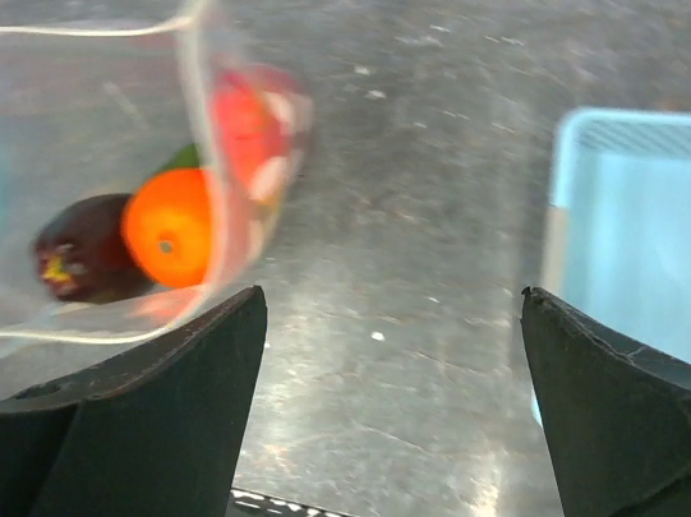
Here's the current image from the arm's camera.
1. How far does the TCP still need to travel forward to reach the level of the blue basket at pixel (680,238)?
15.9 centimetres.
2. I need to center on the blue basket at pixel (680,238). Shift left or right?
Right.
